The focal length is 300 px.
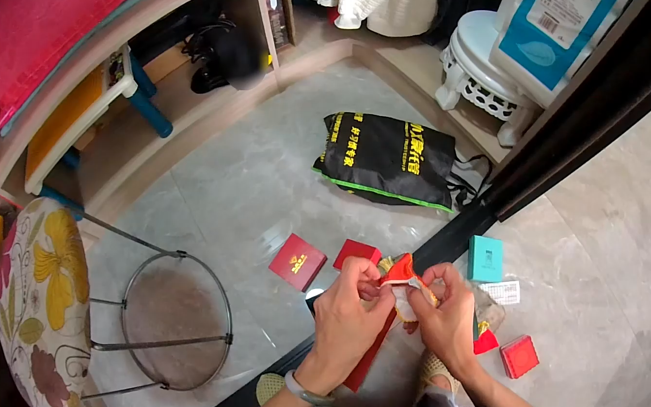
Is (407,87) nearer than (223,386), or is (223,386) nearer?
(223,386)

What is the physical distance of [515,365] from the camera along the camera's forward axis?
488mm

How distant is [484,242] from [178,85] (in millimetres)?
941

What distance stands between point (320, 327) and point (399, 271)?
0.116m

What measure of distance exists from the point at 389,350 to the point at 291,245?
31.5cm

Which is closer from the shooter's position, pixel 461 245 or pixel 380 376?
pixel 380 376

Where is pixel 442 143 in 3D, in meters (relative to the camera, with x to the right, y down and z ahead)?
(0.282, -0.155, 0.688)

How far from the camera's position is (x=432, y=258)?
2.059ft

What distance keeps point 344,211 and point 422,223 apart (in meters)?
0.186

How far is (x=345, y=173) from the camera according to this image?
0.606 meters

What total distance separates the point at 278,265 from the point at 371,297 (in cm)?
33.3

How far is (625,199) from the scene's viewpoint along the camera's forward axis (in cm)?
64.0

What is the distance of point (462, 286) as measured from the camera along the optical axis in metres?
0.305

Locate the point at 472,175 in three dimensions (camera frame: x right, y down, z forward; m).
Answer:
(0.378, -0.082, 0.711)

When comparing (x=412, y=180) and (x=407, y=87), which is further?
(x=407, y=87)

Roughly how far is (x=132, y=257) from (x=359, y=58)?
898mm

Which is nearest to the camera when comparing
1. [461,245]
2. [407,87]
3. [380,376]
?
[380,376]

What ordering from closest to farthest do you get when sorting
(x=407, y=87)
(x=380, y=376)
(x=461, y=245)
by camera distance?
(x=380, y=376)
(x=461, y=245)
(x=407, y=87)

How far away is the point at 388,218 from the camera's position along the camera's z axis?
0.683 m

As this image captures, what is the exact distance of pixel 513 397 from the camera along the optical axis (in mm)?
250

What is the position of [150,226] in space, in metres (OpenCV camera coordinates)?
(-0.489, 0.049, 0.722)

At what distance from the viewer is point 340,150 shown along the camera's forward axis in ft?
1.988

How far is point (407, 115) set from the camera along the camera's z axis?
80.0 cm
